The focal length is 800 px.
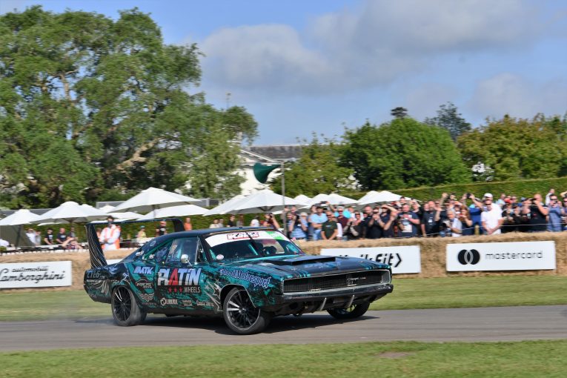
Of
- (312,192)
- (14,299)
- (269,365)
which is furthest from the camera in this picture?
(312,192)

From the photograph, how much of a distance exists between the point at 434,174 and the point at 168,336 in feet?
171

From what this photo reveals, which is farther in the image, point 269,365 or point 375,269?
point 375,269

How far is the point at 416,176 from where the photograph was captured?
61.0 metres

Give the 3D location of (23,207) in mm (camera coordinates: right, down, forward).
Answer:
(-17153, 1197, 52844)

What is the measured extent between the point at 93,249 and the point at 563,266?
396 inches

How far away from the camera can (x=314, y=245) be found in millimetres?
19453

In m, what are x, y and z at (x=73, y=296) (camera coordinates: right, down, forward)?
(-5.25, 2.68, 20.05)

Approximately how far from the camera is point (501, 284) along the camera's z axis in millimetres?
16266

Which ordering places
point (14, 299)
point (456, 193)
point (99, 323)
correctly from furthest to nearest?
point (456, 193), point (14, 299), point (99, 323)

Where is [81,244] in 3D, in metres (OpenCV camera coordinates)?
(-8.62, 2.35, 34.12)

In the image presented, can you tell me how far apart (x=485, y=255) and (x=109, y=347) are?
10.5m

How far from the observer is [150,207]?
30.9 meters

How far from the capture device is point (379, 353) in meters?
8.29

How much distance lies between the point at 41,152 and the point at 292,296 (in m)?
43.2

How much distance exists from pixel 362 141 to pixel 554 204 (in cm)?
4495

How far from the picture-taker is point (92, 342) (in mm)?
10727

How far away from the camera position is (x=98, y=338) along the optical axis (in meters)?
11.2

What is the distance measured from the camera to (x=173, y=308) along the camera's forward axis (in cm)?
1186

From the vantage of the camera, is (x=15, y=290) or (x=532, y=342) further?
(x=15, y=290)

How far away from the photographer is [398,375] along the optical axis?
7.14 metres

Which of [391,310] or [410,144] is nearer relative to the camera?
[391,310]

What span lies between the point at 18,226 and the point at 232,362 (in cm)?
3312
